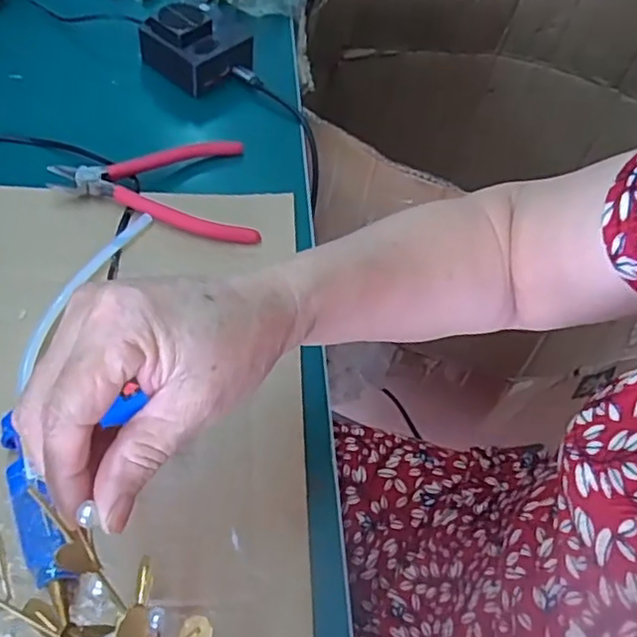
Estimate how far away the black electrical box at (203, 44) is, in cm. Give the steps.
Edge pixels: (139, 48), (253, 48)
Physical size: about 10.2 cm
Size in pixels = 253 - 139 = 114 px
Focal length: about 640 px
Depth = focal length * physical size / size in pixels = 640 * 10.2 / 114 = 57.3 cm
